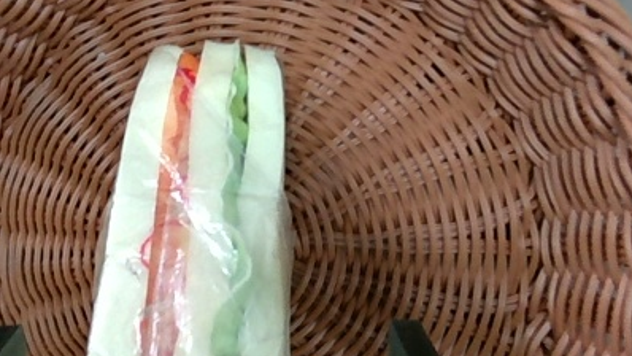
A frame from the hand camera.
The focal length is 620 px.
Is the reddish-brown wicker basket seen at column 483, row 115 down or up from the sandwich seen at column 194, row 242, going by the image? up
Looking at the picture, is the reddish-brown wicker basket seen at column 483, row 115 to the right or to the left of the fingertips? right
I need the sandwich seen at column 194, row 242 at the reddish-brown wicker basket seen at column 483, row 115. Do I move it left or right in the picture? right
